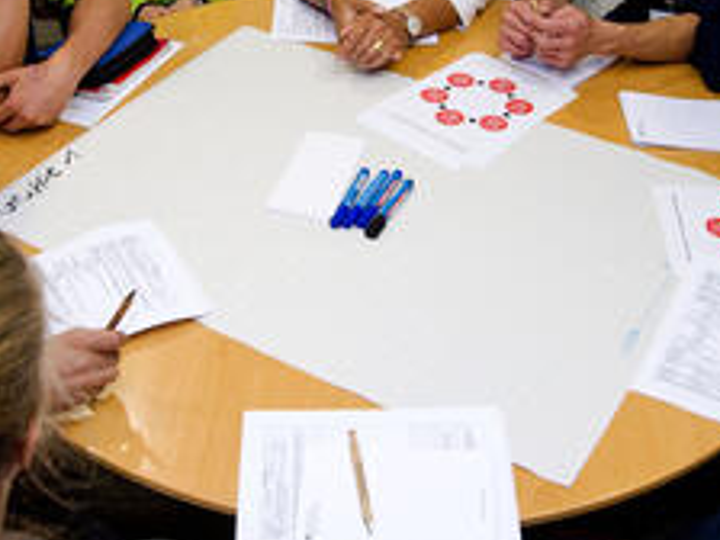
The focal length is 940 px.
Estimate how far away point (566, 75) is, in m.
1.979
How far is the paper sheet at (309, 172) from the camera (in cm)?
165.6
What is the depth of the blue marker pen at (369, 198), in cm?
157.6
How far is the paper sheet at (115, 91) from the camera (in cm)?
189.7
